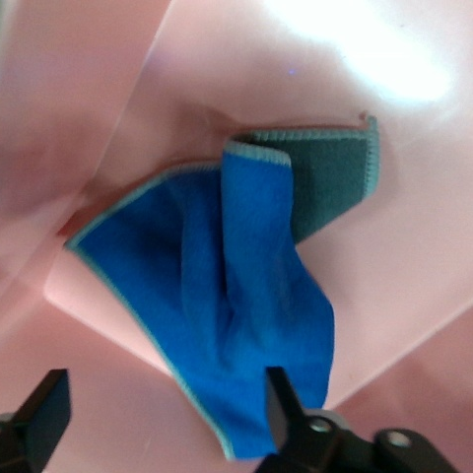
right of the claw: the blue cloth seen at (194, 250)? yes
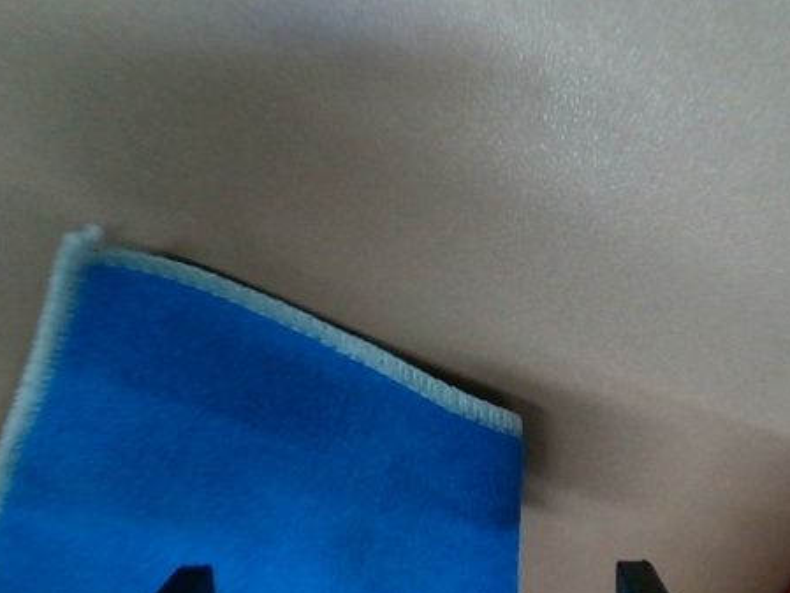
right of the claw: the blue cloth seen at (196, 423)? no
